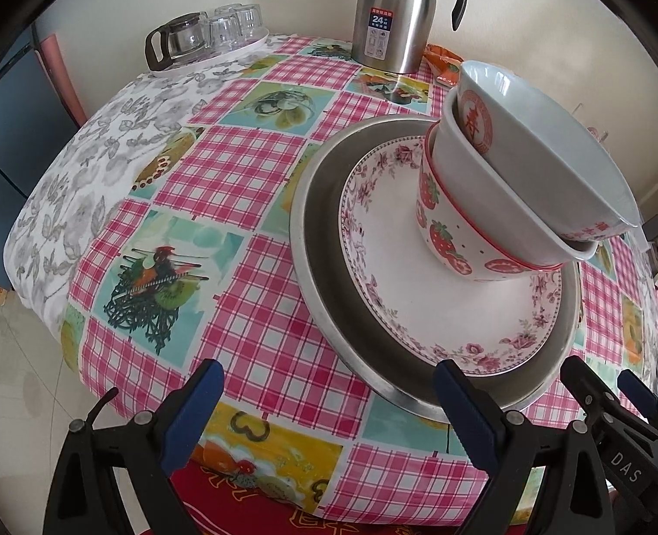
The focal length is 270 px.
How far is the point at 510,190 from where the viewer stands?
0.08m

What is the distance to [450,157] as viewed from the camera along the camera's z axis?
4.10 inches

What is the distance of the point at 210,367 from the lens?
9.2 centimetres

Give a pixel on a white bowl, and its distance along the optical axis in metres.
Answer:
(479, 180), 0.093 metres

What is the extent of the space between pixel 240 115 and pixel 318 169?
0.649ft

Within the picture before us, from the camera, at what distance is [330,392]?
0.16m

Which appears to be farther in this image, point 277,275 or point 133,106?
point 133,106

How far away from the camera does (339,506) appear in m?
0.13

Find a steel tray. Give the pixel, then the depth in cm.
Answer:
(314,258), 14.1 cm

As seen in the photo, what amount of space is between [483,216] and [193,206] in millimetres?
228

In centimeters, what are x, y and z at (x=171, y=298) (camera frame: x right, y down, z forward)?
(-12.2, 2.2, 18.0)

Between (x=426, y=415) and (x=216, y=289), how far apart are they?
0.539 feet

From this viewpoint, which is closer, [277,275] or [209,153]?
[277,275]

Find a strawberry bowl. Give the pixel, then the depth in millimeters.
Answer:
(441, 232), 137 millimeters

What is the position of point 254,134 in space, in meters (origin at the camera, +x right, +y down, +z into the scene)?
(-0.081, -0.149, 0.262)

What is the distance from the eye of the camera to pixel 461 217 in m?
0.11

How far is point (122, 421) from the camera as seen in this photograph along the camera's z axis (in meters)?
0.14

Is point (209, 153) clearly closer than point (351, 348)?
No

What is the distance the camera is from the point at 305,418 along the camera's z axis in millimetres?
153

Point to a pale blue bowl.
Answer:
(545, 154)

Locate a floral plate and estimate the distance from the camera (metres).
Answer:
(397,293), 0.161 metres

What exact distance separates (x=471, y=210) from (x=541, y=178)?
4.3 centimetres
